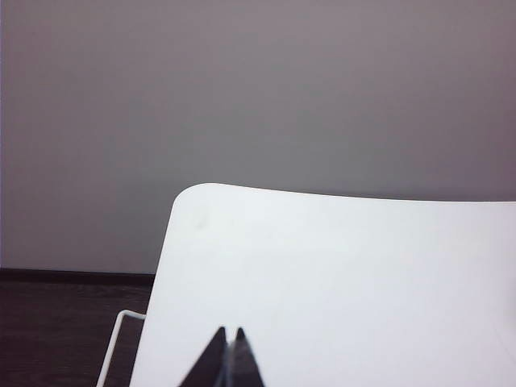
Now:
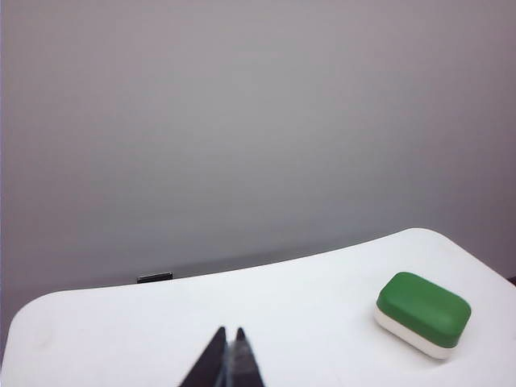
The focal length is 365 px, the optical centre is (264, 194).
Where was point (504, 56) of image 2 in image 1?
out of view
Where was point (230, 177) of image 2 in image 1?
[386, 99]
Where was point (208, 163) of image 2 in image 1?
[365, 79]
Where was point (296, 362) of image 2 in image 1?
[450, 307]
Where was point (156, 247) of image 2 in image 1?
[294, 165]
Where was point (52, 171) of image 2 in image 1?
[212, 71]
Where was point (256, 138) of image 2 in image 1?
[430, 53]
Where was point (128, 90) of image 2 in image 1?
out of view
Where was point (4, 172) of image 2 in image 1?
[172, 67]
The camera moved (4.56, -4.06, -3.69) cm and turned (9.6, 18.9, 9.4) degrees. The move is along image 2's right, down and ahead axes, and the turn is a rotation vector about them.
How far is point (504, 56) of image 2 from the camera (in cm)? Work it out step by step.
In image 1: out of view, so can't triangulate
Depth by eye ≈ 91.9 cm
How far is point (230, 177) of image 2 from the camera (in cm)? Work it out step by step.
In image 1: (386, 99)
Lens distortion: small
With the camera's turn undone = (386, 99) rotated by (-9.6, -18.9, -9.4) degrees = (249, 158)
Shift in x = 249 - 230 = 19 px
Pixels from centre = 249 - 264 = -15 px
Depth = (focal length × move right - pixels from centre × move ahead) / shift = (365 × 4.56 - (-15) × (-3.69)) / 19 = (1664.4 - 55.35) / 19 = 1609.05 / 19 = 84.7 cm
